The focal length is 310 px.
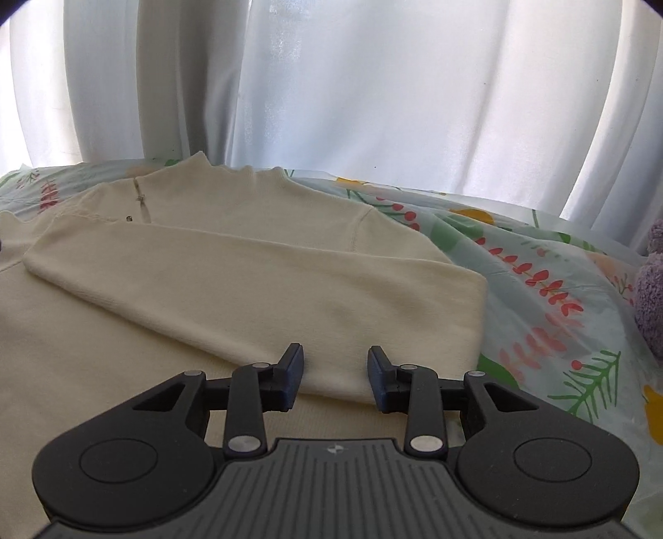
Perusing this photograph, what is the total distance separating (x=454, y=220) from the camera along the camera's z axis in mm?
311

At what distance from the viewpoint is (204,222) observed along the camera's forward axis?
0.258 metres

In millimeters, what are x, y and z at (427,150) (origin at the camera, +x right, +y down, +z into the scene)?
(127, -179, 386)

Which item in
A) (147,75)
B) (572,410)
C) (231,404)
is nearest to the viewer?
(231,404)

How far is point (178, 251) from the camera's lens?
0.725 feet

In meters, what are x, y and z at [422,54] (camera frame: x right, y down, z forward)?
(0.106, -0.277, 0.293)

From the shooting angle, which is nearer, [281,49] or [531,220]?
[281,49]

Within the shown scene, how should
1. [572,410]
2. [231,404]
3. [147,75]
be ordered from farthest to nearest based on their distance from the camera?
[147,75] > [572,410] > [231,404]

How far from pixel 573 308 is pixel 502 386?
0.216m

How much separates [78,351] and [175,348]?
7.2 cm

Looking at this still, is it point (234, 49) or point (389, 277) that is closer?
point (389, 277)

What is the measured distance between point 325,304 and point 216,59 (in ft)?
1.185

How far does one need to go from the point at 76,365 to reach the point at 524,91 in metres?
0.523

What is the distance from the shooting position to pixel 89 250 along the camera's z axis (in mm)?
211

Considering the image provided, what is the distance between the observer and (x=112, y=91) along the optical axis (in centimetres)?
31.0

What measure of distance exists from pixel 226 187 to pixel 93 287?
177 millimetres

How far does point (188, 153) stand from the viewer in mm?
401

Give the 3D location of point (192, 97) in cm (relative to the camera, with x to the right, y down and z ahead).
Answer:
(-19.9, -25.4, 34.0)

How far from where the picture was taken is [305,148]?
405mm

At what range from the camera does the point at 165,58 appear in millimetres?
282

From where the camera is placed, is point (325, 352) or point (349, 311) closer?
point (325, 352)

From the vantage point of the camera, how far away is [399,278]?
20.5 cm

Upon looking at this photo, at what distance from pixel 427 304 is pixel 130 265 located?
22.0cm
